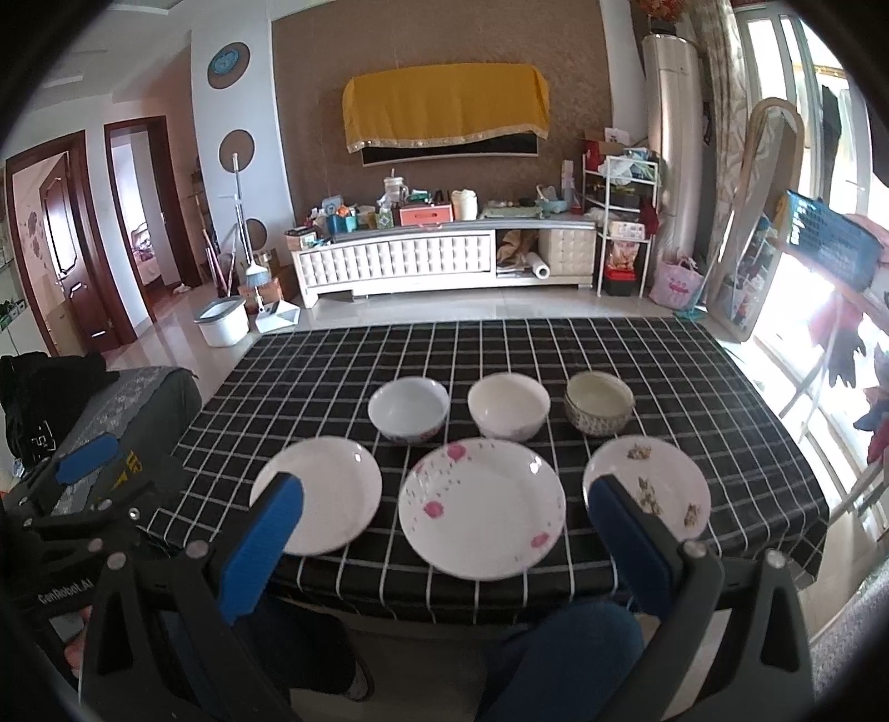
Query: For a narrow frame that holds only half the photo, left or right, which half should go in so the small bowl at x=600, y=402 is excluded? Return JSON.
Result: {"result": "left"}
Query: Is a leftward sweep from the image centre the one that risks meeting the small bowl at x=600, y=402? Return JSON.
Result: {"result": "no"}
